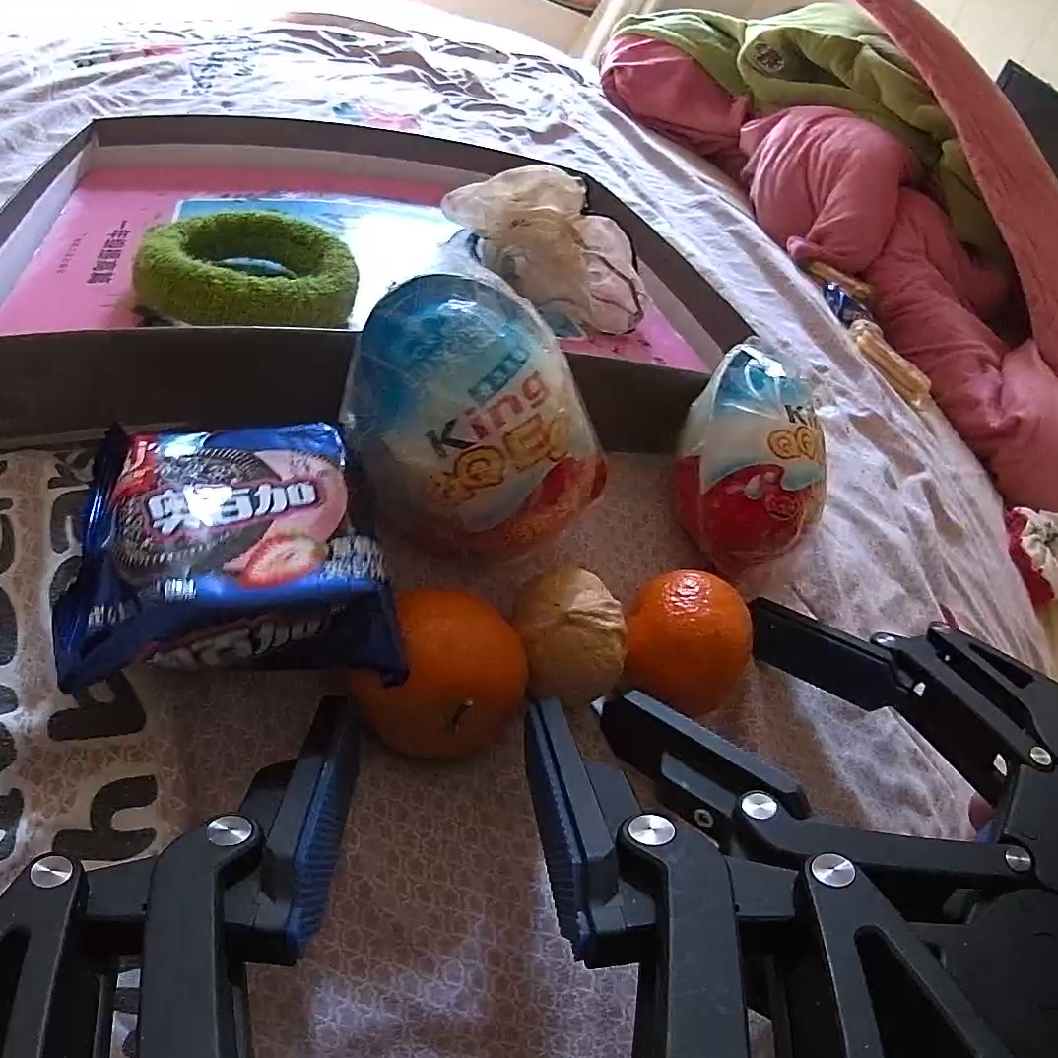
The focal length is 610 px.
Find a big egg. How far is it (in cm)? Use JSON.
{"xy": [476, 419], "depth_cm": 11.5}
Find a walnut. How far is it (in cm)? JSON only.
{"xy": [571, 636], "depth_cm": 13.0}
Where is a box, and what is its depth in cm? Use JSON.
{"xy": [63, 384], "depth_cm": 12.6}
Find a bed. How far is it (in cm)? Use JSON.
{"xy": [830, 356], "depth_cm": 36.4}
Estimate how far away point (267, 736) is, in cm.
11.8
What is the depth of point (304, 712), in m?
0.123
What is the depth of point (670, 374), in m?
0.179
